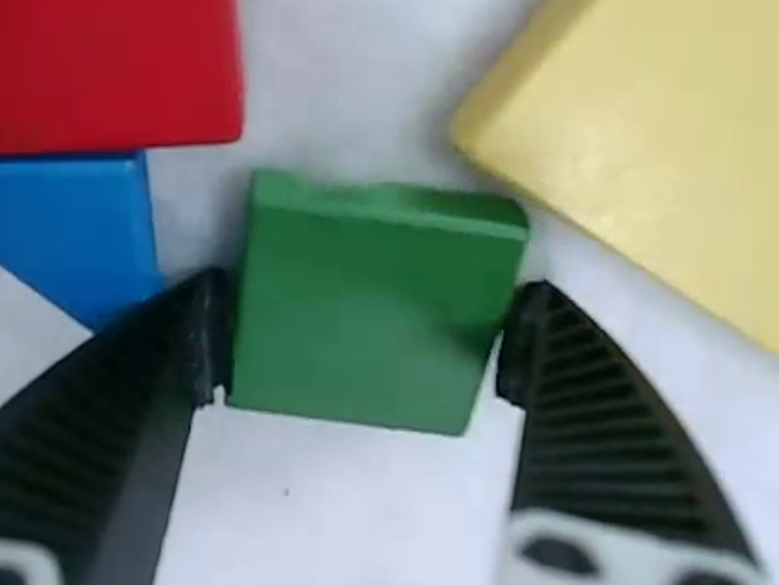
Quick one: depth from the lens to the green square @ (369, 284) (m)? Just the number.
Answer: 0.119
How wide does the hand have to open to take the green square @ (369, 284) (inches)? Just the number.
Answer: 1.5
